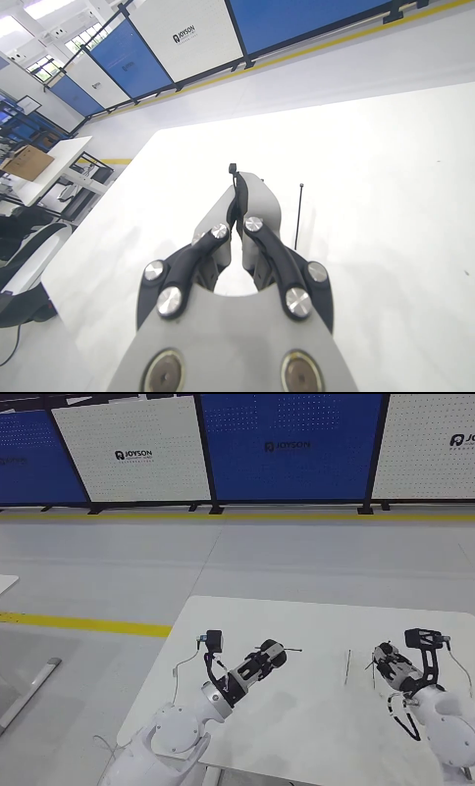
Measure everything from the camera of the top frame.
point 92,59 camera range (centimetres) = 262
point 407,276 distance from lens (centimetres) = 18
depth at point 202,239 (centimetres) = 8
